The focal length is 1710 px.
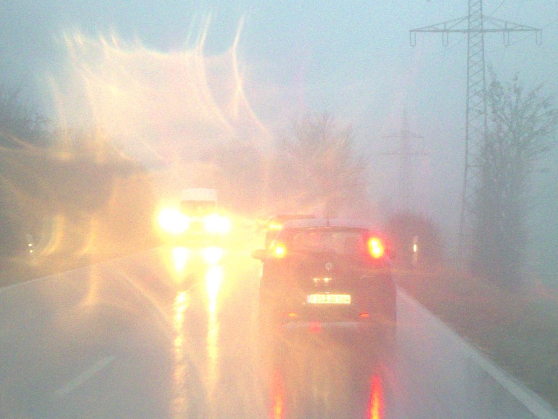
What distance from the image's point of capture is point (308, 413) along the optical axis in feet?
64.0

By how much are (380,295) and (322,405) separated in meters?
1.41

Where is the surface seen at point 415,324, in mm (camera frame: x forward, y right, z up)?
(19495, 1556, -1311)

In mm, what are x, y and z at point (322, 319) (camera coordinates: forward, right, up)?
(19503, 496, -1250)

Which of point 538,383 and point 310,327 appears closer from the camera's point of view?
point 538,383

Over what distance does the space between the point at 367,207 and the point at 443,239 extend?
23060 mm

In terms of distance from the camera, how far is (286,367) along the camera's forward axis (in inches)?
770

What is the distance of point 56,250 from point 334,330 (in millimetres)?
23522

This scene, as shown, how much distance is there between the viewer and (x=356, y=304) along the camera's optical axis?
19545 millimetres

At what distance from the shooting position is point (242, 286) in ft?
64.2

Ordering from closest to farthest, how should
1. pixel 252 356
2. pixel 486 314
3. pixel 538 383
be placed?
pixel 538 383, pixel 252 356, pixel 486 314

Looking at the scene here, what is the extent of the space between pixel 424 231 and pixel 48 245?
9.31 metres

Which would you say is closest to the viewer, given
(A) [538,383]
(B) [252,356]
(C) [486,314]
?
(A) [538,383]

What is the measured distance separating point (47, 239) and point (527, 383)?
91.4ft

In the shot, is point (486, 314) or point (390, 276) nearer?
point (390, 276)

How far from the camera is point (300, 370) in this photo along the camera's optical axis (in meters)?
19.6

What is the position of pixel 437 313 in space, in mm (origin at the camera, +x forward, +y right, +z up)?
(19402, 1799, -1175)

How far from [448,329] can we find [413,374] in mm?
655

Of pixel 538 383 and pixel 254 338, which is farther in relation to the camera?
pixel 254 338

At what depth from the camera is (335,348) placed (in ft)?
64.1

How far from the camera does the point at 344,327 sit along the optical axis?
1954 cm

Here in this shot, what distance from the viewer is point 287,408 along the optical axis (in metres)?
19.4

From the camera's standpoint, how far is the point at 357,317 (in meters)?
19.5
